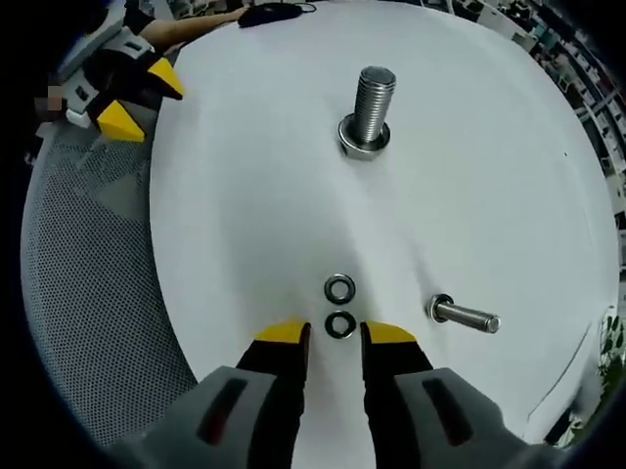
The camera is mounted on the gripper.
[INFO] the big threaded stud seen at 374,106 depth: 9.5 cm
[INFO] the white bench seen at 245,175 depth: 14.5 cm
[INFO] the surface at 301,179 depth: 14.3 cm
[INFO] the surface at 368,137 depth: 12.3 cm
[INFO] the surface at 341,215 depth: 13.7 cm
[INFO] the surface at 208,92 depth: 16.9 cm
